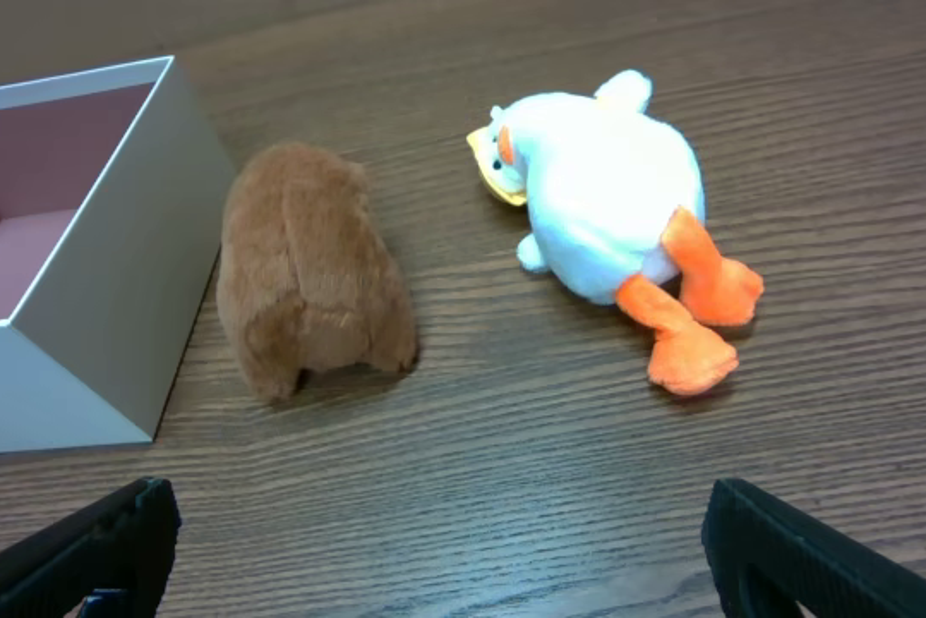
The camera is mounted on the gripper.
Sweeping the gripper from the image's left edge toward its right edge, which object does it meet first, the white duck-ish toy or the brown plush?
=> The brown plush
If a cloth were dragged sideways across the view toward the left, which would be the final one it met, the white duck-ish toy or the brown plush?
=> The brown plush
